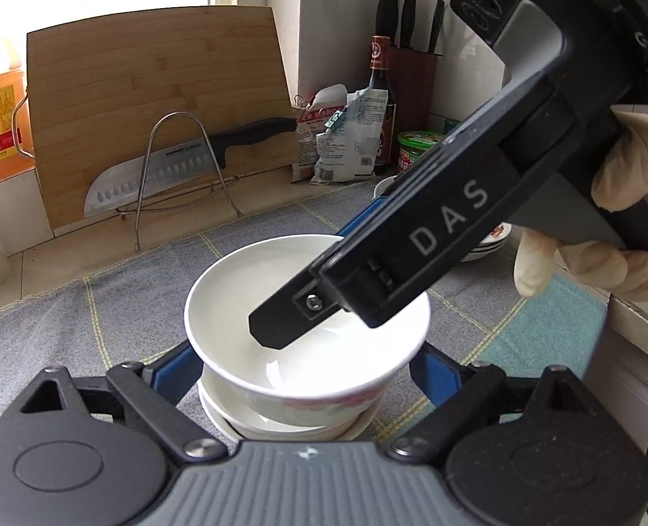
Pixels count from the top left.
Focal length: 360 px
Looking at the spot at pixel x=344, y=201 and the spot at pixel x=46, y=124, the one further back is the spot at pixel x=344, y=201.
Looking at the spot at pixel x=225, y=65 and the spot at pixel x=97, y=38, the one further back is the spot at pixel x=225, y=65.
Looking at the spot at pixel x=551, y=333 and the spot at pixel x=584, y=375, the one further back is the spot at pixel x=551, y=333.
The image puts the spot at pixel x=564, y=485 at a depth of 4.2 cm.
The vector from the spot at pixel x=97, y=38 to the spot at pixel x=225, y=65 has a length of 17.9 cm.
